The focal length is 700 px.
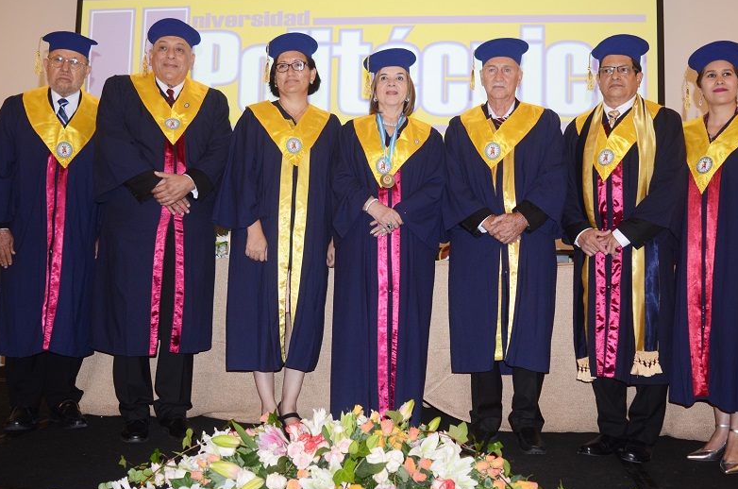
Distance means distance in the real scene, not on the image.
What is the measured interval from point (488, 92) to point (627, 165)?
0.71m

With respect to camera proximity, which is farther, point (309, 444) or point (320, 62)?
point (320, 62)

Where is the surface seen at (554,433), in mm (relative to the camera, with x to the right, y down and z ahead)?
(919, 936, 3468)

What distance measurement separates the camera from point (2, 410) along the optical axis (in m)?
3.77

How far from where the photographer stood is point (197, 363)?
3.68 meters

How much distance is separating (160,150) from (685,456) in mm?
2743

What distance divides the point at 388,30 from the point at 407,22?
164 millimetres

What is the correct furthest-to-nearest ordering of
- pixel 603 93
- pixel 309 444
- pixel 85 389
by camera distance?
1. pixel 85 389
2. pixel 603 93
3. pixel 309 444

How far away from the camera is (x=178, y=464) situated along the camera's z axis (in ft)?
4.85

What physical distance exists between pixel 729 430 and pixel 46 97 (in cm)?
353

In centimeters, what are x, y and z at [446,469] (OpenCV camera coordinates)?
(14, 41, 128)

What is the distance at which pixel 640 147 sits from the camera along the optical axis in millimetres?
3049

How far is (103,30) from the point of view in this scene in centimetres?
588

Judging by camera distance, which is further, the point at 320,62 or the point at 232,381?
the point at 320,62

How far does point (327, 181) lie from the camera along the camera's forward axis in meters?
3.23

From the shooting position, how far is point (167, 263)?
10.6 feet

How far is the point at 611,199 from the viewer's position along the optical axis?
3073 mm

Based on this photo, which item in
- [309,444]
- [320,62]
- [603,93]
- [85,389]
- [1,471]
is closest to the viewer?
[309,444]

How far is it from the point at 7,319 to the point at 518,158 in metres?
2.47

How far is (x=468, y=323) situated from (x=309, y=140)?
43.3 inches

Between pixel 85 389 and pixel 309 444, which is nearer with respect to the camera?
pixel 309 444

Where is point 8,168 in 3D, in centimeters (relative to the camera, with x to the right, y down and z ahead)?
(-173, -37, 340)

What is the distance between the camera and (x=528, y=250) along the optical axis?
3.08 meters
